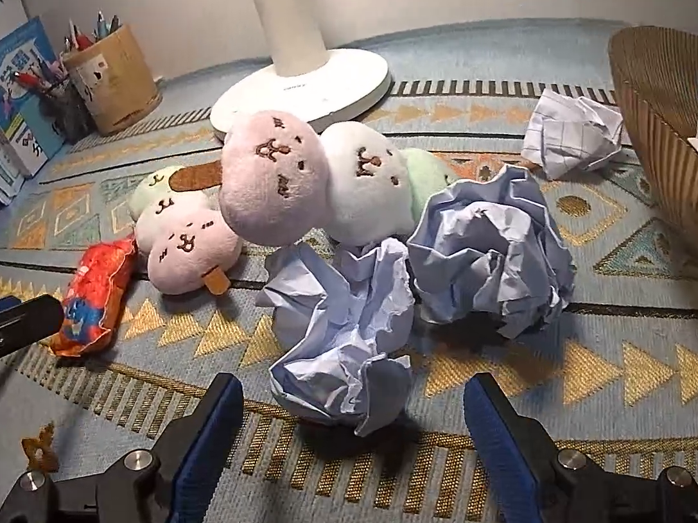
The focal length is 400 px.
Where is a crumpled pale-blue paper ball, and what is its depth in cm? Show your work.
Position in the image: (340, 336)
Endpoints: (333, 263), (342, 423)
Size in the image = sqrt((342 - 333)^2 + (423 - 263)^2) = 160 px
Physical size ≈ 5.4 cm
Distance = focal length * physical size / size in the image = 400 * 5.4 / 160 = 13.5 cm
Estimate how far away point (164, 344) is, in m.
0.18
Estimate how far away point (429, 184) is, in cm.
16.0
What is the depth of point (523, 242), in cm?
10.7
